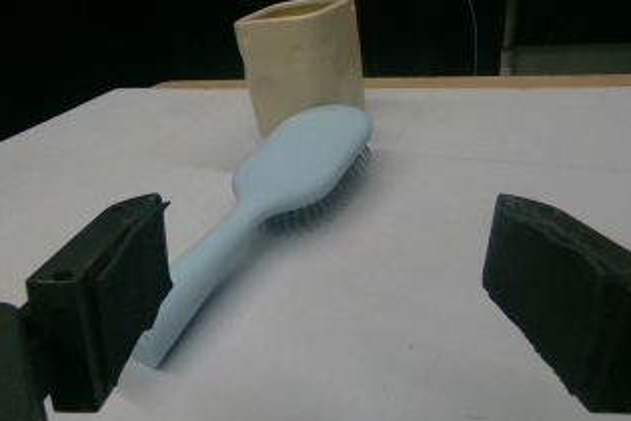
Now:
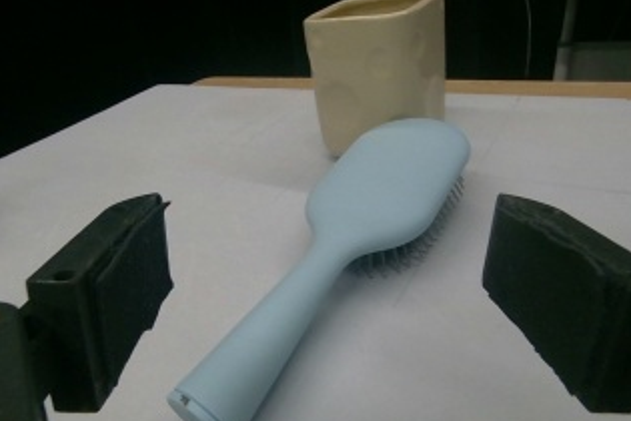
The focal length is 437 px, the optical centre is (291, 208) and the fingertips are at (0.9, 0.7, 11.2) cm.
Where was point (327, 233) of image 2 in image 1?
[247, 198]
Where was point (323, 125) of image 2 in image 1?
[257, 115]
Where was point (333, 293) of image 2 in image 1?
[251, 248]
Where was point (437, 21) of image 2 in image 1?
[348, 22]
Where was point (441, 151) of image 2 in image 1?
[348, 129]
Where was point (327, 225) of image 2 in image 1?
[247, 192]
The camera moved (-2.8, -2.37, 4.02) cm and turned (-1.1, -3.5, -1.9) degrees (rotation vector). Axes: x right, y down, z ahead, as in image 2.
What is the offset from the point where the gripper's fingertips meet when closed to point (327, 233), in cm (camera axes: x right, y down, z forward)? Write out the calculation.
In image 1: (247, 198)
Lens distortion: small
Corrected for the turn = (247, 198) rotated by (1.1, 3.5, 1.9) degrees = (274, 189)
Disparity in x = 274 − 327 = -53 px
Pixels from centre = 274 − 291 = -17 px
Depth = (focal length × move right − pixels from centre × move ahead) / disparity = (437 × (-2.8) − (-17) × 4.02) / (-53) = (-1223.6 − (-68.34)) / (-53) = -1155.26 / (-53) = 21.8 cm
Right of the camera = (x − centre x) × depth / focal length = (327 − 291) × 21.8 / 437 = 1.8 cm
Down from the camera = (y − centre y) × depth / focal length = (233 − 208) × 21.8 / 437 = 1.2 cm
From the fingertips = (right, down, depth) − fingertips = (1.8, 1.2, 21.8) − (0.9, 0.7, 11.2) = (0.9, 0.5, 10.6) cm
If I closed now, would that point be between the fingertips? no
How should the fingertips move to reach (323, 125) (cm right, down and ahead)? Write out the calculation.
In image 1: (257, 115)
Lens distortion: small
Corrected for the turn = (257, 115) rotated by (1.1, 3.5, 1.9) degrees = (287, 106)
Disparity in x = 287 − 323 = -36 px
Pixels from centre = 287 − 291 = -4 px
Depth = (focal length × move right − pixels from centre × move ahead) / disparity = (437 × (-2.8) − (-4) × 4.02) / (-36) = (-1223.6 − (-16.08)) / (-36) = -1207.52 / (-36) = 33.5 cm
Right of the camera = (x − centre x) × depth / focal length = (323 − 291) × 33.5 / 437 = 2.5 cm
Down from the camera = (y − centre y) × depth / focal length = (125 − 208) × 33.5 / 437 = -6.4 cm
From the fingertips = (right, down, depth) − fingertips = (2.5, -6.4, 33.5) − (0.9, 0.7, 11.2) = (1.6, -7.1, 22.3) cm
If I closed now, would that point be between the fingertips? no
